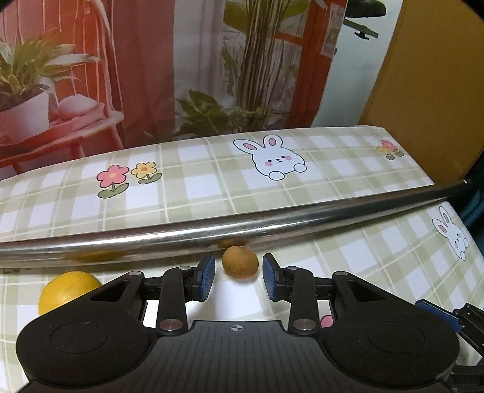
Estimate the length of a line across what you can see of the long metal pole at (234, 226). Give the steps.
True size ≈ 2.3 cm
Endpoints: (233, 214), (237, 245)
Apparent size = √((237 - 233)² + (245 - 214)²) = 31 px
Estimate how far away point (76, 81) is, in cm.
29.3
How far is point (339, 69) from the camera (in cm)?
67.7
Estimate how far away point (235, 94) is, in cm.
45.7
